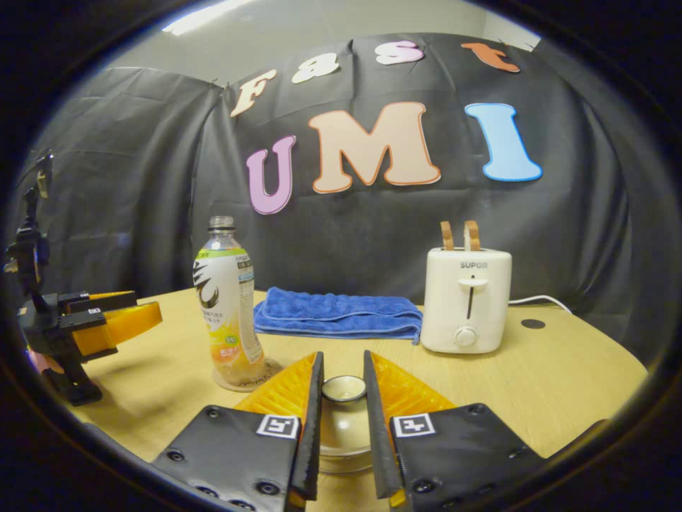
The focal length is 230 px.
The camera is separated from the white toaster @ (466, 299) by 295 millimetres.
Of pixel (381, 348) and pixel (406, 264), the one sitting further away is pixel (406, 264).
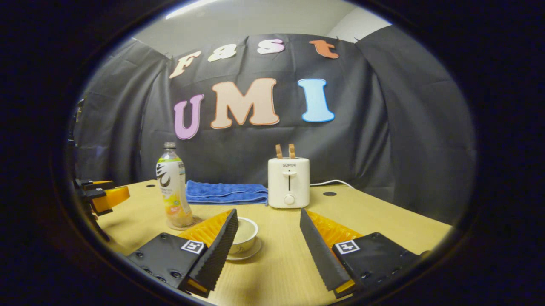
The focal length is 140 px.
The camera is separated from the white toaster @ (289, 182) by 414 millimetres.
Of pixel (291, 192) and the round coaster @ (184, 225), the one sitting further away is pixel (291, 192).
